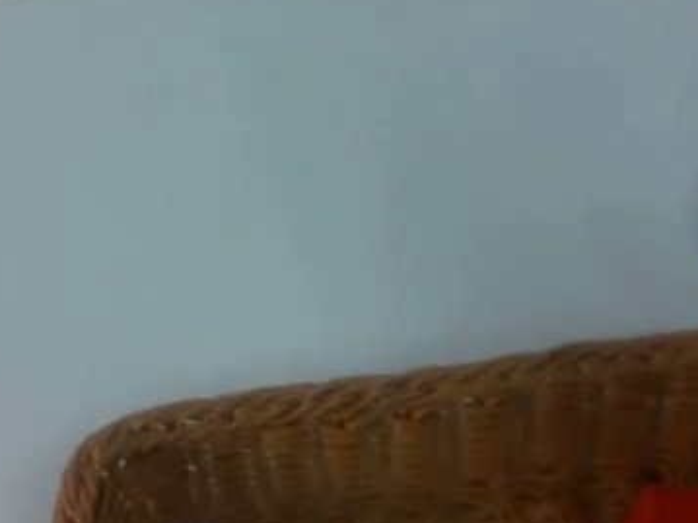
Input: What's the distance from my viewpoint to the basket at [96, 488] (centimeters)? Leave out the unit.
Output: 40
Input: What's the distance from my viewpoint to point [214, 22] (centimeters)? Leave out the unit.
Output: 59
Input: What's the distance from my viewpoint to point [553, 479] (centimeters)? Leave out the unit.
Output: 45
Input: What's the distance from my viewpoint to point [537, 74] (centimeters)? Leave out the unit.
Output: 58
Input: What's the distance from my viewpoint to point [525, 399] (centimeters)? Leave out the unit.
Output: 42
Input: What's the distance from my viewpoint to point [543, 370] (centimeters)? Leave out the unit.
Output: 42
